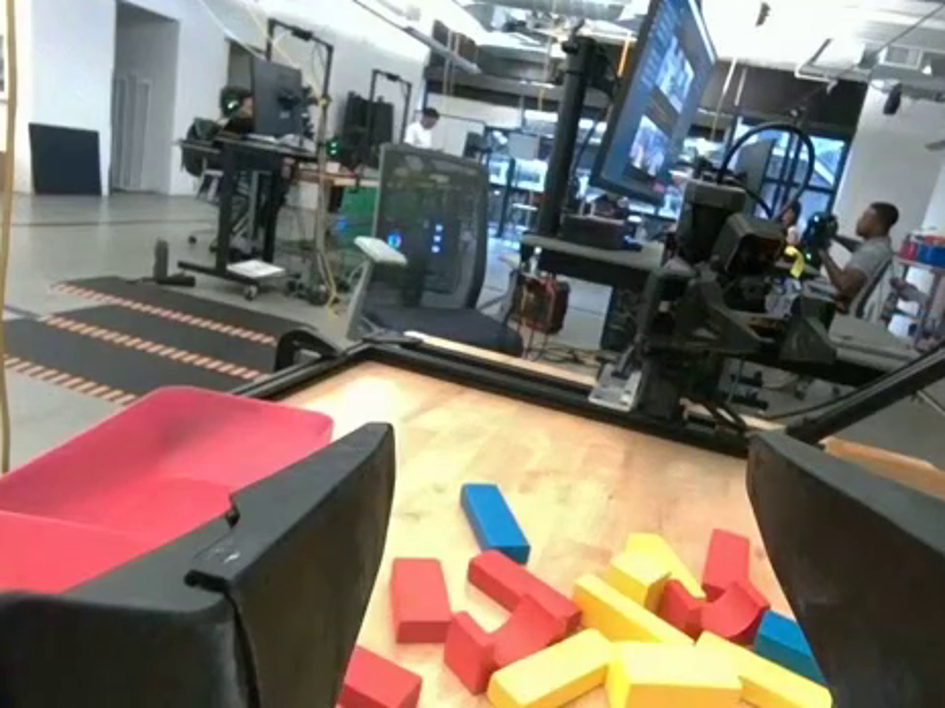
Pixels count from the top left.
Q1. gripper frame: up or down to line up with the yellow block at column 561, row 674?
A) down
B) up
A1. A

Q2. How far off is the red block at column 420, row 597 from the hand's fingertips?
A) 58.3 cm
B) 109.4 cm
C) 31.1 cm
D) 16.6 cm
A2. C

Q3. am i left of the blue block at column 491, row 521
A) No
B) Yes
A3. A

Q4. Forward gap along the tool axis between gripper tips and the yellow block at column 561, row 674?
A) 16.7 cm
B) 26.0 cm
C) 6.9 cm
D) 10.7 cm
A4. A

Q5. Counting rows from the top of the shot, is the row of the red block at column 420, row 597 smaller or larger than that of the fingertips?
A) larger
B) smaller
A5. A

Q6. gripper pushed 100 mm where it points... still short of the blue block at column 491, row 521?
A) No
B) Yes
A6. B

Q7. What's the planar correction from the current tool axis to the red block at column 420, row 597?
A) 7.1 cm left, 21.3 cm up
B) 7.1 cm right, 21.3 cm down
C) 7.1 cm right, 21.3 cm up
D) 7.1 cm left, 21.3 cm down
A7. D

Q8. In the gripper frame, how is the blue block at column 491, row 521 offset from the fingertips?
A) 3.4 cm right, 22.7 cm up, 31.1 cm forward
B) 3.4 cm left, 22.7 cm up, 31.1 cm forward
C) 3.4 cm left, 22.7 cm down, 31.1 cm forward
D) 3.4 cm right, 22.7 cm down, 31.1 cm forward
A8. C

